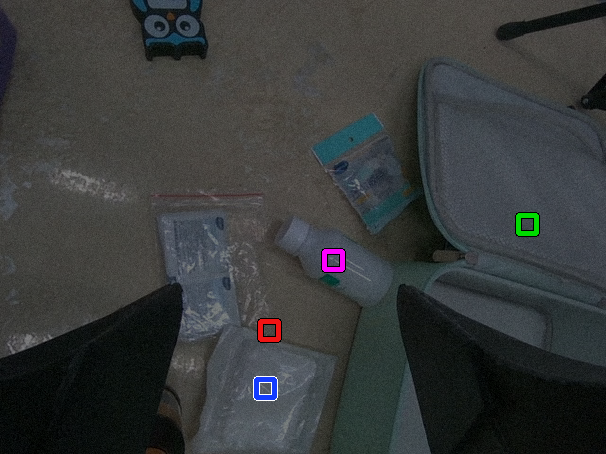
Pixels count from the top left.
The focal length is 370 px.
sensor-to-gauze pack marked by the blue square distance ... 11.6 inches.
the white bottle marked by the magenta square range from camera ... 11.5 inches.
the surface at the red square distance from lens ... 12.4 inches.
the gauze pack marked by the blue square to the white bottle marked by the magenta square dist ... 4.6 inches.
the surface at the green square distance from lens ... 12.8 inches.
